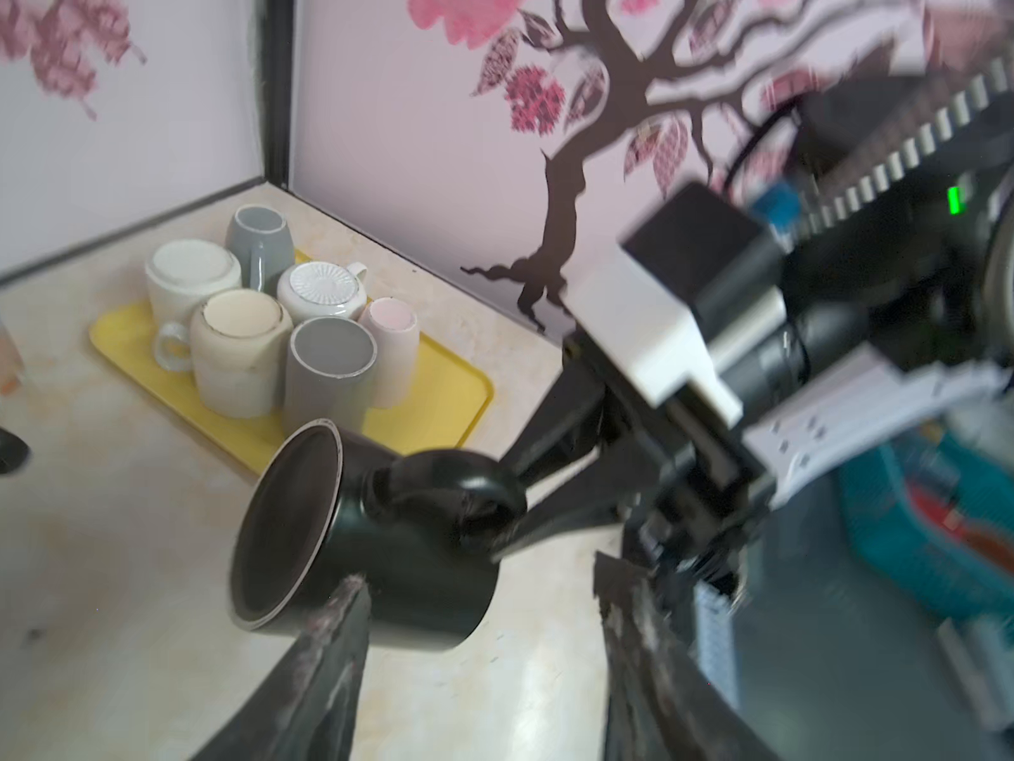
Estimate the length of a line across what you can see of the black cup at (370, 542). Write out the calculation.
Physical size ≈ 12.1 cm
Edge pixels: (246, 515), (497, 571)
Size in pixels = √((497 − 246)² + (571 − 515)²) = 257 px
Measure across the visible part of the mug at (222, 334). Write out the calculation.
Physical size ≈ 11.1 cm
Edge pixels: (212, 410), (229, 290)
Size in pixels = √((229 − 212)² + (410 − 290)²) = 121 px
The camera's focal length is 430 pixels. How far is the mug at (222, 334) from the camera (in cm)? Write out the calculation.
Distance = focal length × physical size ÷ size in pixels = 430 × 11.1 ÷ 121 = 39.4 cm
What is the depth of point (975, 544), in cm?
56.0
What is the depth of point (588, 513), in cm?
16.6
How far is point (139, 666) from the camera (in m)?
0.291
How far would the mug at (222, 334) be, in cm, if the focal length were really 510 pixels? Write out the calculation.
Distance = focal length × physical size ÷ size in pixels = 510 × 11.1 ÷ 121 = 46.8 cm
